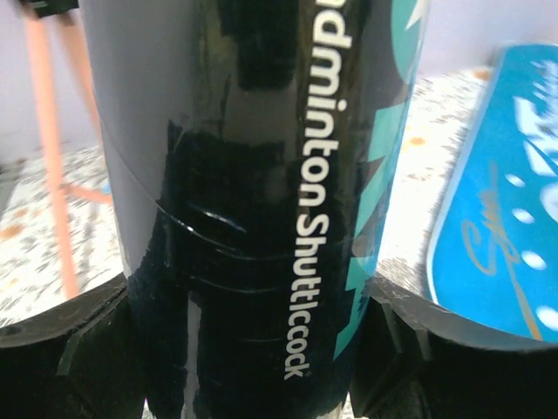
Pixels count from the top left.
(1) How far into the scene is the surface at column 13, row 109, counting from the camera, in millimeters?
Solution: 607 mm.
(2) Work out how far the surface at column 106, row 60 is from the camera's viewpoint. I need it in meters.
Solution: 0.062 m.
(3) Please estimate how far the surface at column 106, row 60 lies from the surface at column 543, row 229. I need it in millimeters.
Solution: 492 mm.
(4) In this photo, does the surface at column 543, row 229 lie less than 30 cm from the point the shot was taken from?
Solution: No.
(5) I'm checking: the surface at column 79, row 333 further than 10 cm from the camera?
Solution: No.
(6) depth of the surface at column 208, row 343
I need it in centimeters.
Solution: 7.7 cm.
